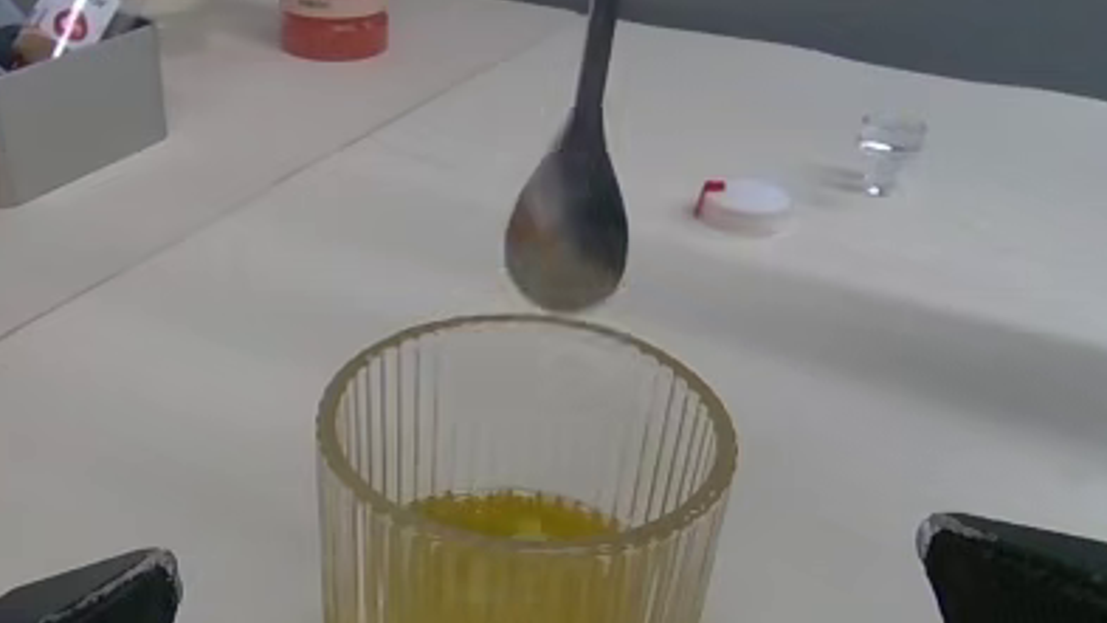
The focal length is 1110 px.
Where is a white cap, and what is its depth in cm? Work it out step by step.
Location: (747, 201)
Edges: (700, 198), (789, 211)
Size in pixels = √((789 − 700)² + (211 − 198)²) = 90 px
Real size ≈ 3.8 cm
Distance = focal length × real size ÷ size in pixels = 1110 × 3.8 ÷ 90 = 46.9 cm
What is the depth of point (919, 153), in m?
0.542
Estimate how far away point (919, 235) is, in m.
0.467
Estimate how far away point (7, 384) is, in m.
0.357
